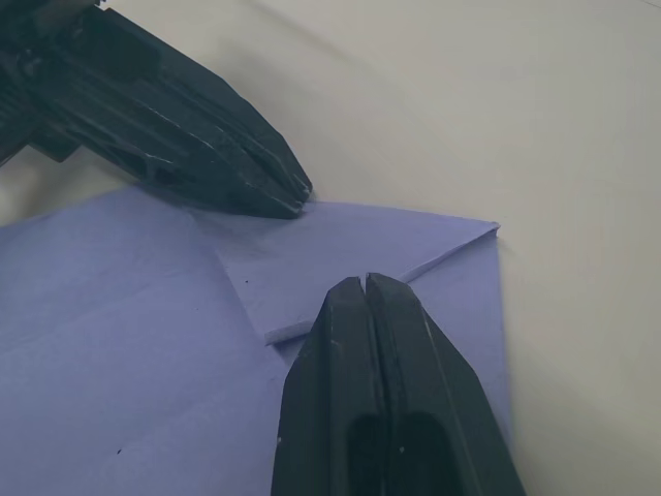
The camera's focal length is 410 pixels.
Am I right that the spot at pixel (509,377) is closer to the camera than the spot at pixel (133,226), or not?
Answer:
yes
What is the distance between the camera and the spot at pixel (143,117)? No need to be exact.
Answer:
99 mm
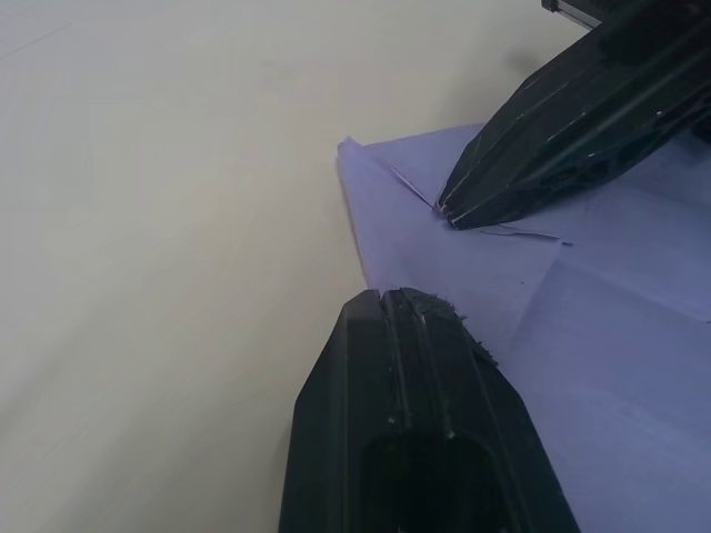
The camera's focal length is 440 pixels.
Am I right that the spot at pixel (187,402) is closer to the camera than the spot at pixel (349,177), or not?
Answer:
yes
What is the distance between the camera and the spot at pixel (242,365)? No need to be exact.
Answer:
91 mm
